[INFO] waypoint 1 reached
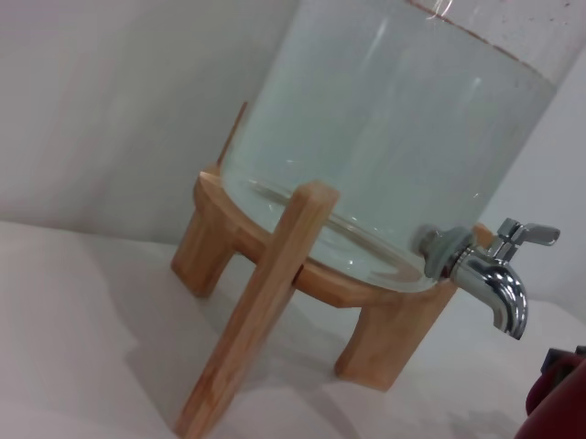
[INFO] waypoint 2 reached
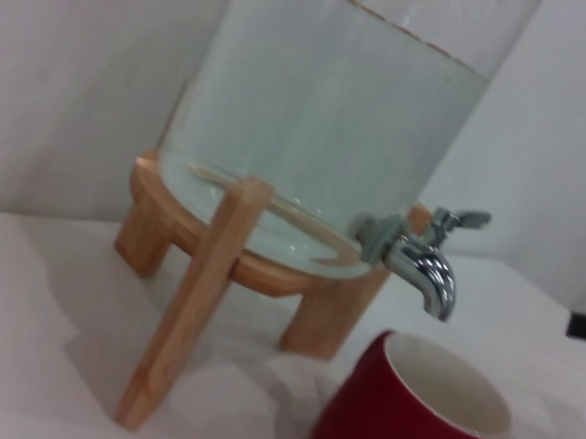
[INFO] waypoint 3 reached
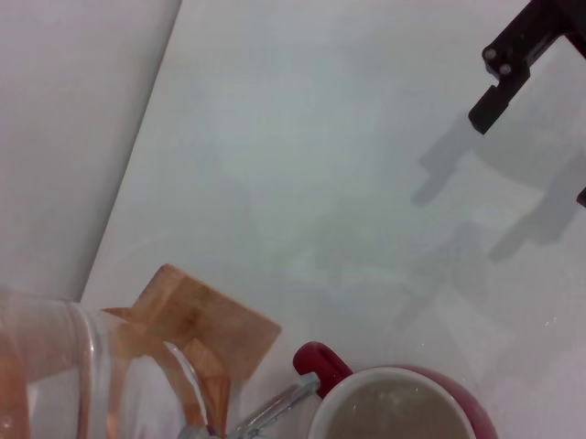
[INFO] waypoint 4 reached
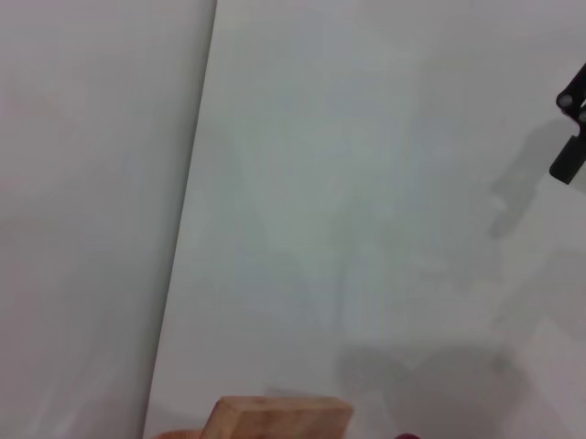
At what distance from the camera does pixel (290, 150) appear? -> 417 millimeters
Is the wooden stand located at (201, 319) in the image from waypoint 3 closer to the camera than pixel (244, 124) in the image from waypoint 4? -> yes
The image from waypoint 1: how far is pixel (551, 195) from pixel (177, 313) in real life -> 518 millimeters
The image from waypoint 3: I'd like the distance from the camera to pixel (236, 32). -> 470 millimeters
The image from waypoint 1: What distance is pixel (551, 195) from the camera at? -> 689 millimeters
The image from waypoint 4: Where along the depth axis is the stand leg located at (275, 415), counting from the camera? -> 251 millimeters
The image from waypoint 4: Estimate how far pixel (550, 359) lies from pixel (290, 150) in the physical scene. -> 221 millimeters
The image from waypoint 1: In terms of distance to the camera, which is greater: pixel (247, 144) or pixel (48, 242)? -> pixel (48, 242)
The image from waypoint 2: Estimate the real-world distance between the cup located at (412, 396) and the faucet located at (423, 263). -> 65 millimeters
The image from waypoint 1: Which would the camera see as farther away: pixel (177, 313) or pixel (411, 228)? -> pixel (177, 313)
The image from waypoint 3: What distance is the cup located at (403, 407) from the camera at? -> 255 millimeters
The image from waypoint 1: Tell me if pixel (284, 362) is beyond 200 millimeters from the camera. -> yes
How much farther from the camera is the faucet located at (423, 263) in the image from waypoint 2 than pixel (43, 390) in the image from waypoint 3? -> 106 millimeters
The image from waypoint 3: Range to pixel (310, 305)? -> 367 millimeters
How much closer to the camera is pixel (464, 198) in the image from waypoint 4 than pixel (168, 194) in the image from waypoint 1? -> 80 millimeters
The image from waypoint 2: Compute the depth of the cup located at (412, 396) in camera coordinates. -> 258 millimeters
